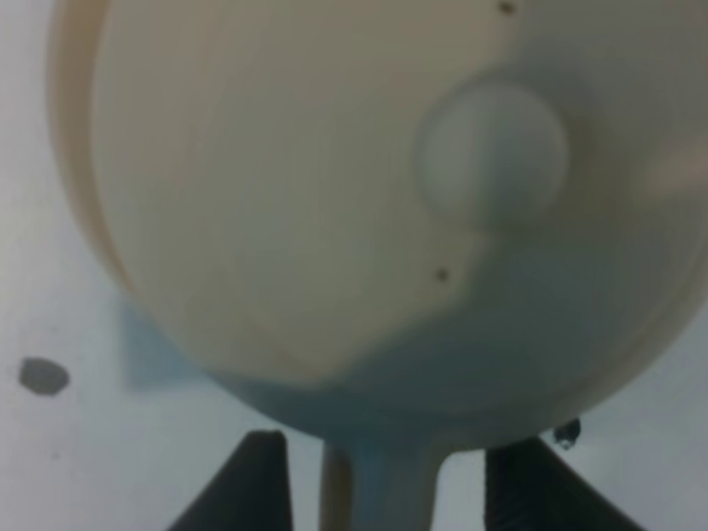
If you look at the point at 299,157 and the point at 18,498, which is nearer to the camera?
the point at 299,157

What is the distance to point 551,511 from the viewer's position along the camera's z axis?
8.7 cm

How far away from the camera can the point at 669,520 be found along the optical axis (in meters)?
0.18

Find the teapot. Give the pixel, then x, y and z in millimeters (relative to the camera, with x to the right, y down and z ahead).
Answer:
[327, 197], at (-3, -8, 84)

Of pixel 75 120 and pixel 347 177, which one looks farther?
pixel 75 120

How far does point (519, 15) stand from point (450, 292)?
0.104 ft

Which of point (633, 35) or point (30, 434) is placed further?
point (30, 434)

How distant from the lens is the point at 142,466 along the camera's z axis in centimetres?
15.9

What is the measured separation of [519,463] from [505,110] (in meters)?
0.05

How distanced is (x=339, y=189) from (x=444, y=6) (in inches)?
0.89

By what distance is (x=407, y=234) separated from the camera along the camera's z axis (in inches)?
3.36

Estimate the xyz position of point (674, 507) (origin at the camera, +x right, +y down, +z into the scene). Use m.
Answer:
(0.079, 0.060, 0.184)

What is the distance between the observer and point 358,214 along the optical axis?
0.09m

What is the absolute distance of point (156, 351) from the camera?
15.3 cm

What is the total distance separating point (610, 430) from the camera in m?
0.17

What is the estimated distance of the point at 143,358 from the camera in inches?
6.02

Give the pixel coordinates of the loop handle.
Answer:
(384, 513)

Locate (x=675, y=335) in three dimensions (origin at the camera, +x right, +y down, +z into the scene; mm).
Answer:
(72, 16, 166)
